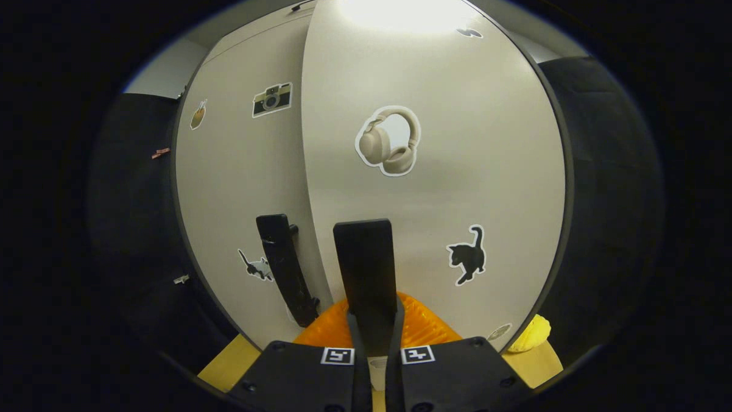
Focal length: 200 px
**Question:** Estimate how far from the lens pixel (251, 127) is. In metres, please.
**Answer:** I'd estimate 0.179 m.

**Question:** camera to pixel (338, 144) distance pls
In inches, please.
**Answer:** Somewhere near 5.2 in.

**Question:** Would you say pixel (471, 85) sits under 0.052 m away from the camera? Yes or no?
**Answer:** no

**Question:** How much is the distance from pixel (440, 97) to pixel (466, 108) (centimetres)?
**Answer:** The distance is about 2.4 cm.

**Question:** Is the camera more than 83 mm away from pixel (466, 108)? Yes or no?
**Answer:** yes

